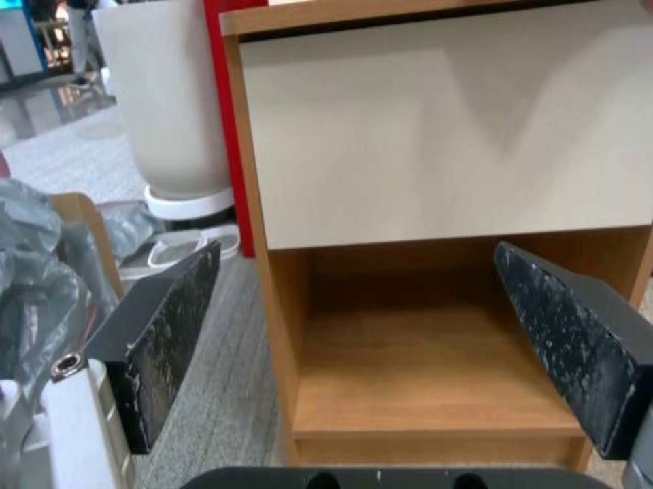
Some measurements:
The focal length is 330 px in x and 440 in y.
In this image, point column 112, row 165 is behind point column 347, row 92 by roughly 54 inches.
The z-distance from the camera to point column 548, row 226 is 12 inches.
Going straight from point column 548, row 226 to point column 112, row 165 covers 73 inches.
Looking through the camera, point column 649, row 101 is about 10 inches away.
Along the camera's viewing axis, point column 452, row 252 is 26 inches out.
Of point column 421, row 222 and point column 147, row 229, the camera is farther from point column 147, row 229.
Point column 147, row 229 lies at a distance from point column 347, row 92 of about 34 inches.
